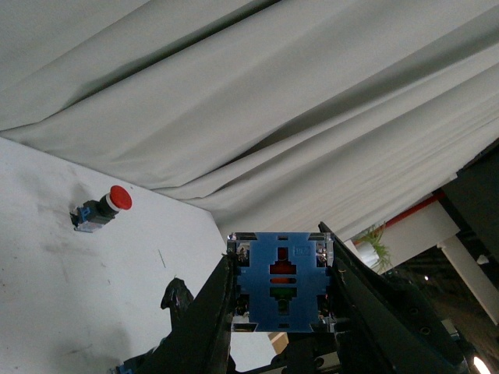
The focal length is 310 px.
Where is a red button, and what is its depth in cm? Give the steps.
Pixel: (101, 208)
Edge pixels: (74, 226), (128, 192)
Apparent span = √((128 − 74)² + (226 − 192)²) = 64 px
True span ≈ 8.4 cm
Depth = focal length × true span ÷ apparent span = 310 × 8.4 ÷ 64 = 40.7 cm
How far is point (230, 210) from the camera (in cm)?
96.7
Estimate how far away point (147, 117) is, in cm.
43.2
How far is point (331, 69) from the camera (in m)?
0.510
